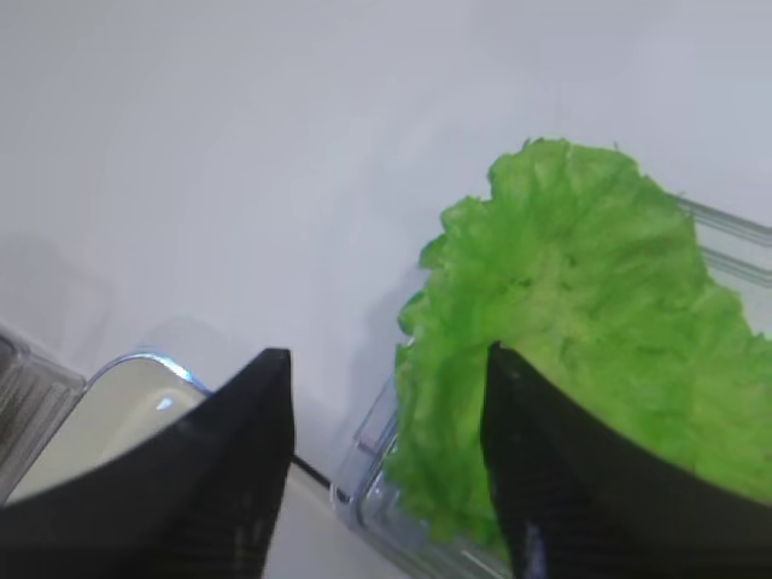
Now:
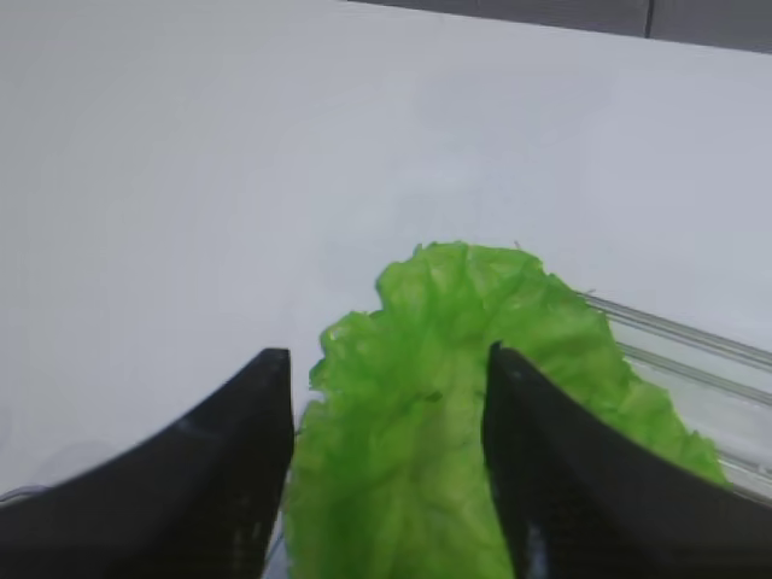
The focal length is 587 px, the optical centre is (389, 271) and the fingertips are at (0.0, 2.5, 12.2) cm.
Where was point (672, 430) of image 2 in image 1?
[738, 331]
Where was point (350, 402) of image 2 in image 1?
[462, 277]
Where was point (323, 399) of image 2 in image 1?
[444, 269]
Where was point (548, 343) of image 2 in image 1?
[633, 241]
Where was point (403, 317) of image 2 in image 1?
[509, 207]
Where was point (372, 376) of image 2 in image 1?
[480, 256]
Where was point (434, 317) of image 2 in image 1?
[534, 210]
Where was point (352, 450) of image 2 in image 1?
[458, 320]
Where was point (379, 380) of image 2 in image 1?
[485, 261]
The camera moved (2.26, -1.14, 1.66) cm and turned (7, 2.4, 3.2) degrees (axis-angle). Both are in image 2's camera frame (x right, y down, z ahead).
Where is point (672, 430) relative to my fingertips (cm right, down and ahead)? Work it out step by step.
Same point in image 1: (738, 331)
Lens distortion: small
Corrected for the turn = (738, 331) rotated by (-7, -2.4, -3.2) degrees = (716, 383)
Parallax in y = 383 − 430 = -47 px
Pixels from centre = 383 − 271 = 112 px
Depth = (focal length × move down − pixels from centre × move ahead) / parallax = (587 × (-1.14) − 112 × 1.66) / (-47) = (-669.18 − 185.92) / (-47) = -855.1 / (-47) = 18.2 cm
Right of the camera = (x − centre x) × depth / focal length = (672 − 389) × 18.2 / 587 = 8.8 cm
Down from the camera = (y − centre y) × depth / focal length = (430 − 271) × 18.2 / 587 = 4.9 cm
Offset = (right, down, depth) − fingertips = (8.8, 4.9, 18.2) − (0.0, 2.5, 12.2) = (8.8, 2.4, 6.0) cm
Between the fingers? no
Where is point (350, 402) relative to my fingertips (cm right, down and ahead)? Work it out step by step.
Same point in image 1: (462, 277)
Lens distortion: small
Corrected for the turn = (462, 277) rotated by (-7, -2.4, -3.2) degrees = (440, 346)
Parallax in x = 440 − 350 = 90 px
Pixels from centre = 440 − 389 = 51 px
Depth = (focal length × move right − pixels from centre × move ahead) / parallax = (587 × 2.26 − 51 × 1.66) / 90 = (1326.62 − 84.66) / 90 = 1241.96 / 90 = 13.8 cm
Right of the camera = (x − centre x) × depth / focal length = (350 − 389) × 13.8 / 587 = -0.9 cm
Down from the camera = (y − centre y) × depth / focal length = (402 − 271) × 13.8 / 587 = 3.1 cm
Offset = (right, down, depth) − fingertips = (-0.9, 3.1, 13.8) − (0.0, 2.5, 12.2) = (-0.9, 0.6, 1.6) cm
Between the fingers? maybe
